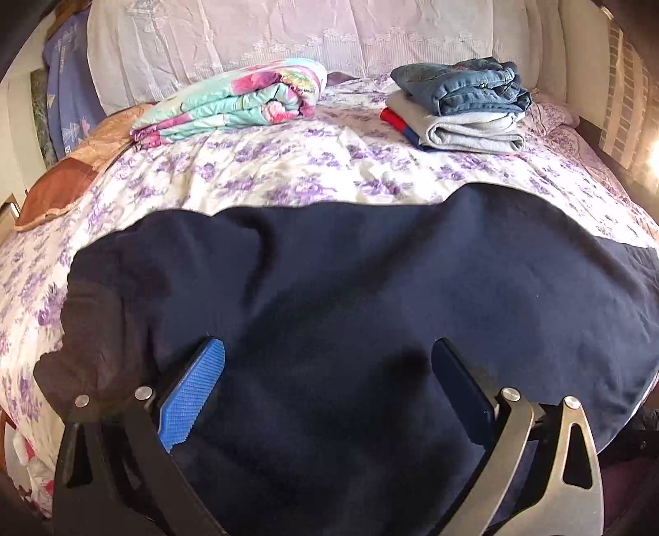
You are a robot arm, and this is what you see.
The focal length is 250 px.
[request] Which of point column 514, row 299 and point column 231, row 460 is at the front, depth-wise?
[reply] Point column 231, row 460
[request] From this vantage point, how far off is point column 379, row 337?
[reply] ~109 mm
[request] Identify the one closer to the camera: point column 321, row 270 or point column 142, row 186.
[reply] Point column 321, row 270
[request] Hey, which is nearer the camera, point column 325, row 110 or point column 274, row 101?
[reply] Point column 274, row 101
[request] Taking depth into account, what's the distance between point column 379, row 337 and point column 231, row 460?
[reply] ~86 mm
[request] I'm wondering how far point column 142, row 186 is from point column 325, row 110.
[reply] ~406 mm
